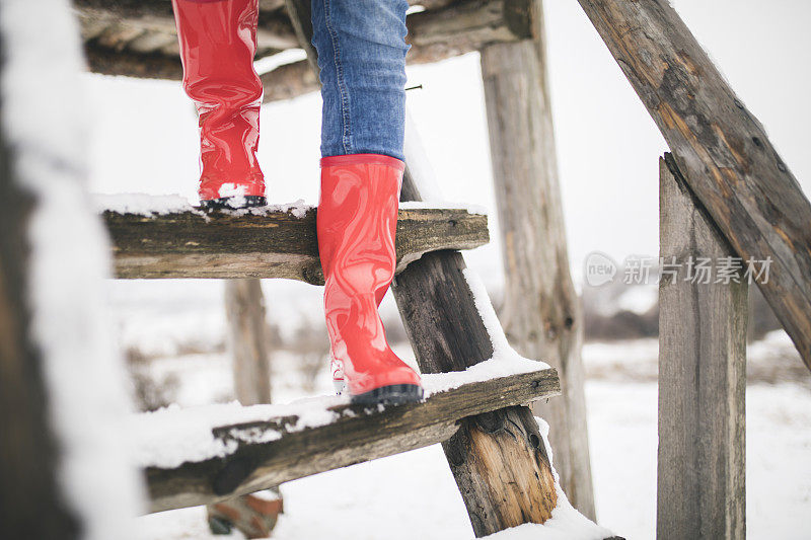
- What's the distance to the wooden plank @ (335, 442) from the camera position? A rough figure will do.
- About 0.78 m from the camera.
- Along whichever side is longest, how long is the red rubber boot @ (362, 274)? A rough figure will do.
- Somewhere around 0.35 m.
- I'm wondering whether the wooden post @ (699, 375) is less wide than 0.07 m.
- No
- closer to camera: the red rubber boot @ (362, 274) or the wooden post @ (699, 375)?
- That's the red rubber boot.
- Is the red rubber boot @ (362, 274)'s width under 0.04 m?
- No
- Now find how far the red rubber boot @ (362, 274) is from the wooden post @ (699, 375). A rough figure will do.
- approx 0.59 m
